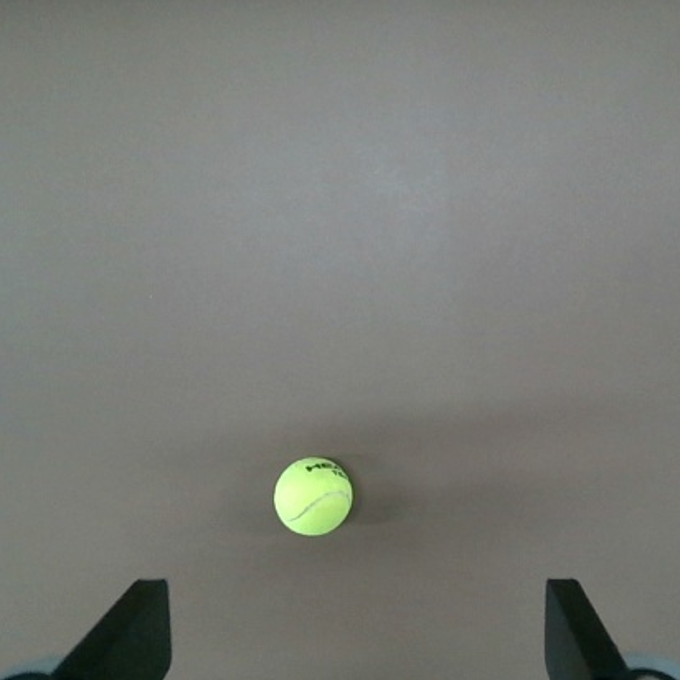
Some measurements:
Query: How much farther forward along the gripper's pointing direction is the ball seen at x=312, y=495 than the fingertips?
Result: About 0.378 m.
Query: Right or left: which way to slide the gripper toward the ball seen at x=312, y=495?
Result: Left.
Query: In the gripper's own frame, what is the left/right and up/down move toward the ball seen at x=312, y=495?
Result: 0.065 m left and 0.098 m down.
